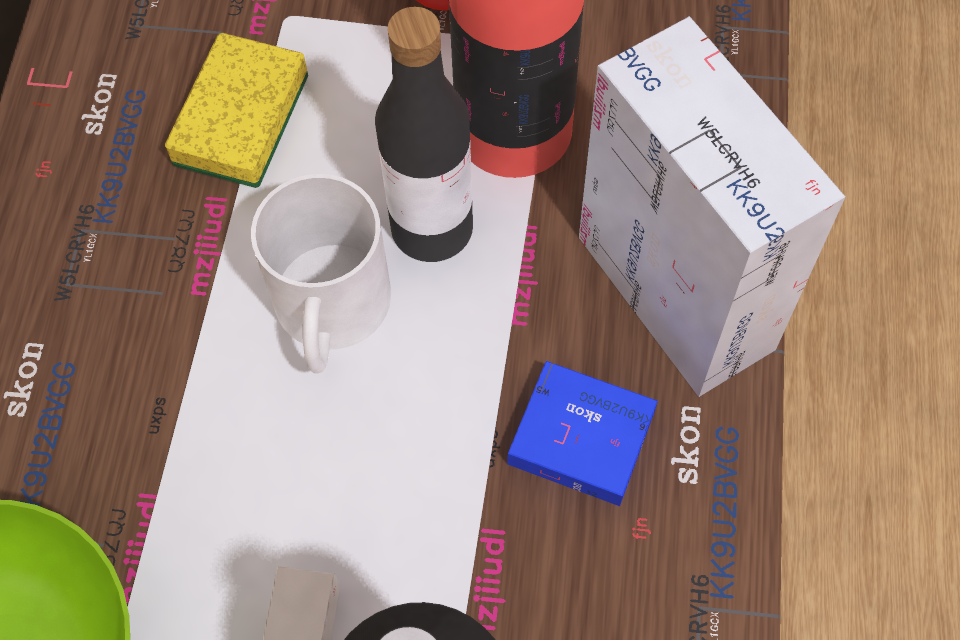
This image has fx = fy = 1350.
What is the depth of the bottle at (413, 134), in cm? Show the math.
Physical size ≈ 5.8 cm
Edge pixels: (377, 136), (469, 132)
Size in pixels = sqrt((469 - 377)^2 + (136 - 132)^2) = 92 px
Depth = focal length * physical size / size in pixels = 1350 * 5.8 / 92 = 85.1 cm
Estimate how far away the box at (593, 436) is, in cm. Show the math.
Physical size ≈ 7.9 cm
Edge pixels: (525, 411), (638, 453)
Size in pixels = sqrt((638 - 525)^2 + (453 - 411)^2) = 121 px
Depth = focal length * physical size / size in pixels = 1350 * 7.9 / 121 = 88.1 cm
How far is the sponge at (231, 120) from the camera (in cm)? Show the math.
Physical size ≈ 11.1 cm
Edge pixels: (208, 174), (265, 44)
Size in pixels = sqrt((265 - 208)^2 + (174 - 44)^2) = 142 px
Depth = focal length * physical size / size in pixels = 1350 * 11.1 / 142 = 105.5 cm
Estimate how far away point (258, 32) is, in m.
1.060
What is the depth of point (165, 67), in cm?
104.6
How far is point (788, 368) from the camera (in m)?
1.647
